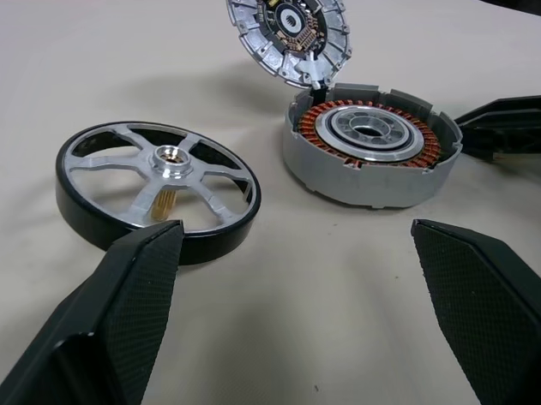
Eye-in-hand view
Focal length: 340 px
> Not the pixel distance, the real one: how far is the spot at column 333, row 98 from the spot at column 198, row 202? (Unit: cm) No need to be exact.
~11 cm
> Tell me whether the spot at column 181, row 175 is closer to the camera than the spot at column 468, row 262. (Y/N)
N
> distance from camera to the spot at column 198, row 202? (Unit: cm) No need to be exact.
~16 cm
